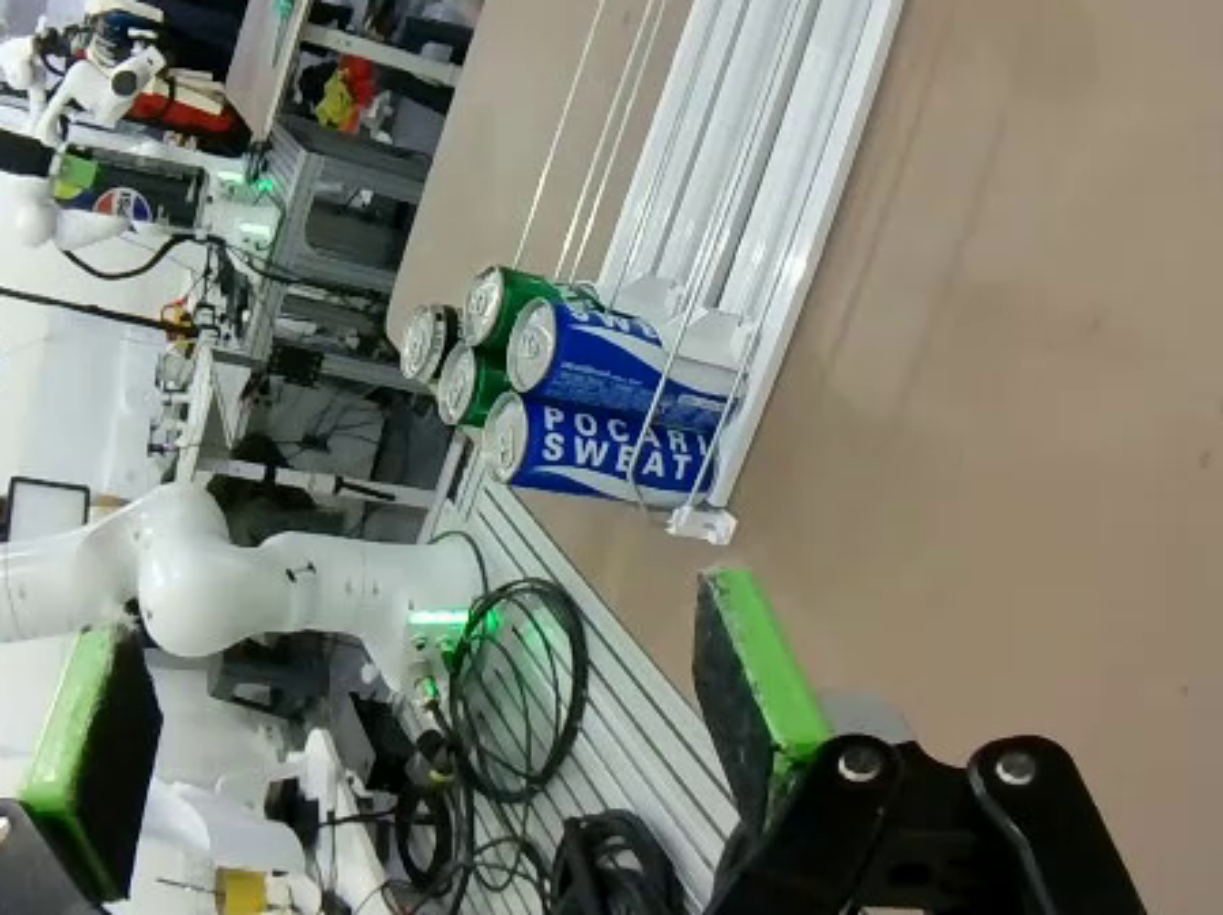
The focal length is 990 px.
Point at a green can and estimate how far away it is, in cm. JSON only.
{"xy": [475, 379], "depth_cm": 59.7}
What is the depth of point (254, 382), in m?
3.05
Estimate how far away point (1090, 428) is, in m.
0.37
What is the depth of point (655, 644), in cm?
61.0
